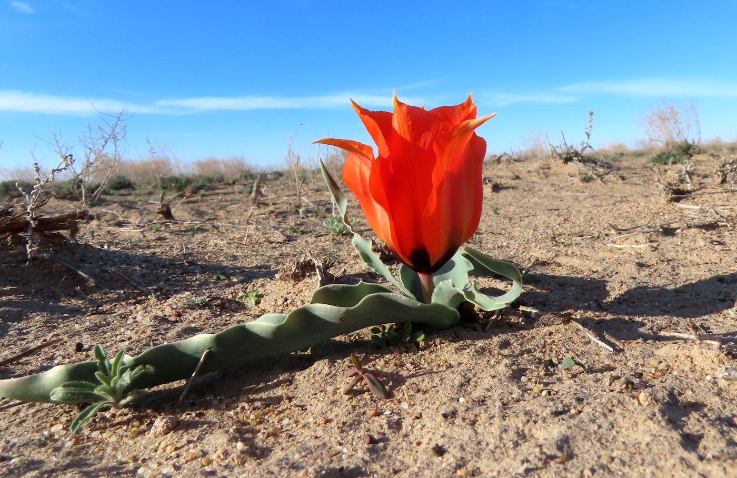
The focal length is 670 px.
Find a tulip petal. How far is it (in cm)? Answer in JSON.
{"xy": [409, 179], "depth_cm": 23.8}
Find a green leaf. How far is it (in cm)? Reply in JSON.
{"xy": [357, 239], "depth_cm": 30.7}
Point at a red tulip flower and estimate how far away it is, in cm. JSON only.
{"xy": [419, 180], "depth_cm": 23.8}
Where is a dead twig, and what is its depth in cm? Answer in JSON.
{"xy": [192, 377], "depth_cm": 24.3}
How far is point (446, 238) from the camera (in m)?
0.248
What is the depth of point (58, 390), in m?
0.231
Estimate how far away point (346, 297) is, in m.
0.272
